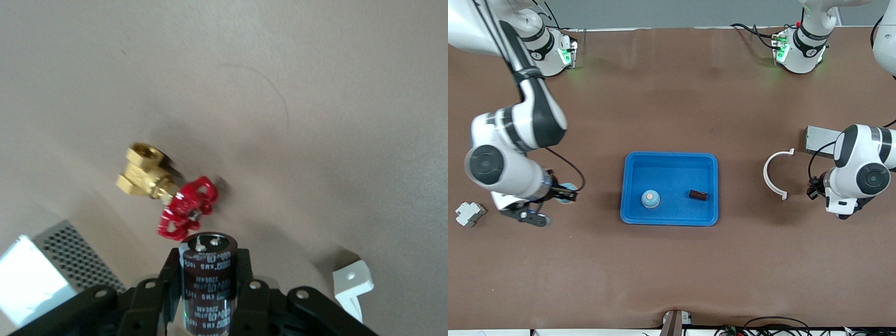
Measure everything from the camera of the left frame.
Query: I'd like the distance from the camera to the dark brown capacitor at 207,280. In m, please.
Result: 0.135 m
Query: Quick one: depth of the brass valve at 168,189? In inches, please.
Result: 7.6 in
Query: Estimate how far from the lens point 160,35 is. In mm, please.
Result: 188 mm
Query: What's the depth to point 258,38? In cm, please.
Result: 17.3 cm
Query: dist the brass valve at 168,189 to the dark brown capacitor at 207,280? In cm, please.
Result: 7.7 cm
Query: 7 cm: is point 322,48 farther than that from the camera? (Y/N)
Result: Y
